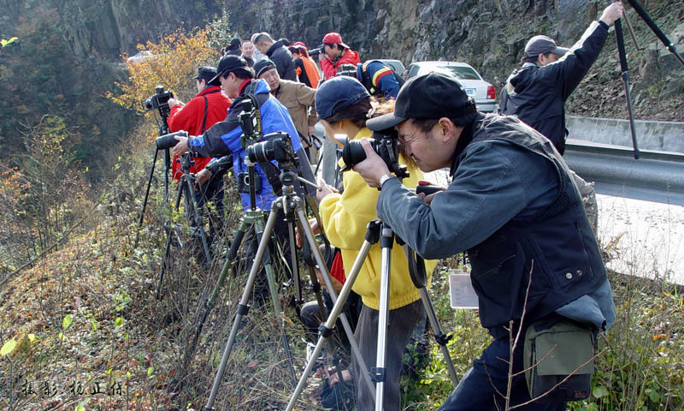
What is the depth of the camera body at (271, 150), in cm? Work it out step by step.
Opposite edges: (246, 156), (292, 147)
True span ≈ 24.5 cm
Apparent span = √((292 − 246)² + (156 − 147)²) = 47 px
Focal length ≈ 500 px
Distance from the camera = focal length × true span ÷ apparent span = 500 × 24.5 ÷ 47 = 260.6 cm
